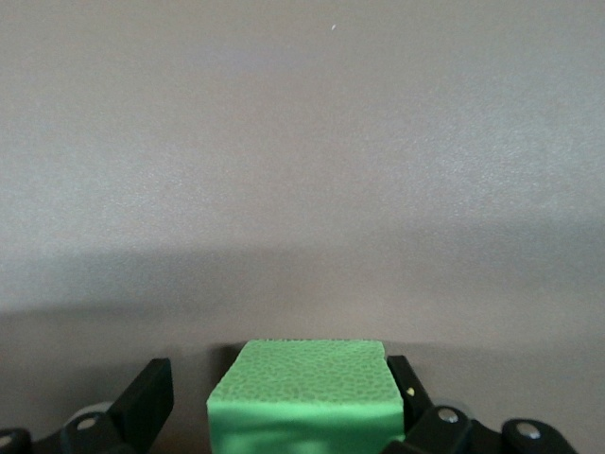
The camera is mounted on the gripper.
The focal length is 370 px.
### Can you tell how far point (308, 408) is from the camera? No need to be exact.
0.11 m

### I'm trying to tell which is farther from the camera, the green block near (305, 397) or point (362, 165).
Point (362, 165)

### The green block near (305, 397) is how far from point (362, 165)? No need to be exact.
0.10 m

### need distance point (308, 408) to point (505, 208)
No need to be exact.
0.12 m

